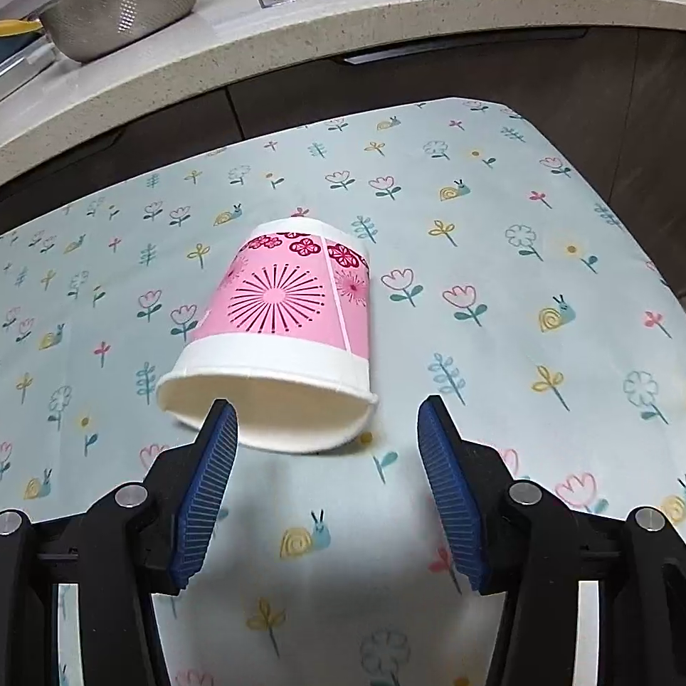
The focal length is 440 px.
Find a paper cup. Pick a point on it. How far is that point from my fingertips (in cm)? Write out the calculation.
Where the fingertips would meet: pixel (331, 423), depth: about 12.9 cm
Paper cup: pixel (280, 344), depth: about 13.5 cm
Ahead = object depth - fingertip depth = 13.5 - 12.9 = 0.6 cm
Right of the fingertips: about -1.6 cm
Down from the fingertips: about -2.3 cm
Total distance = sqrt(ahead^2 + right^2 + down^2) = sqrt(0.6^2 + (-1.6)^2 + (-2.3)^2) = 2.9 cm
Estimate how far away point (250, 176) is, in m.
0.295
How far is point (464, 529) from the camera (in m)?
0.078
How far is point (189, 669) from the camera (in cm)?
11.0
